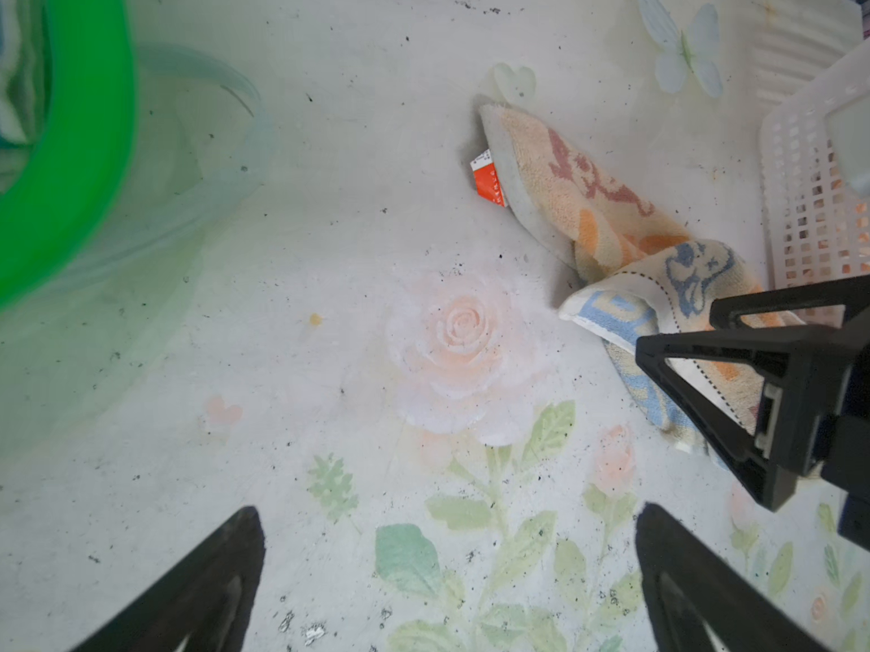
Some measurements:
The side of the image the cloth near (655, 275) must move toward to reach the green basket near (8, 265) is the left.
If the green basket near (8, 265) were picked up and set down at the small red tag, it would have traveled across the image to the right.
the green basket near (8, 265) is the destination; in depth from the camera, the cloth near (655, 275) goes closer
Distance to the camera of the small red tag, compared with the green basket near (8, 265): farther.
